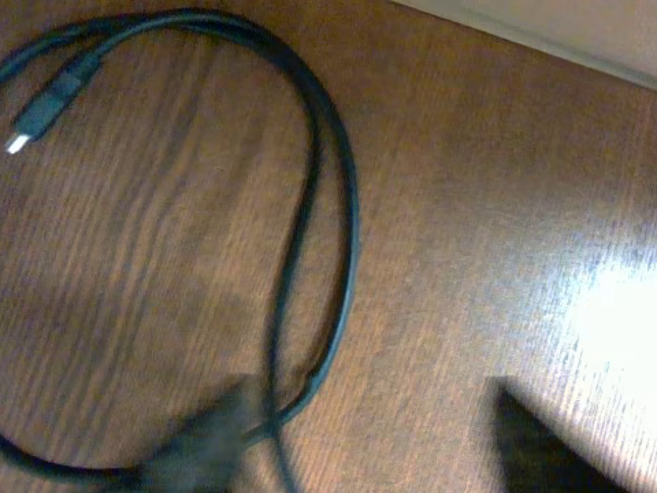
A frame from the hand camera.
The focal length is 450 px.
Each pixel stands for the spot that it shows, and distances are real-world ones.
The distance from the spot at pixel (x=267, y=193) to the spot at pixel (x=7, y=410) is 147 mm.
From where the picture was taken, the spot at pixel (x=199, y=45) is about 203 mm away.
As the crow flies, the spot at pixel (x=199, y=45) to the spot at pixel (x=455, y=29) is 115 mm.
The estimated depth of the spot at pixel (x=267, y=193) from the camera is 198 mm.
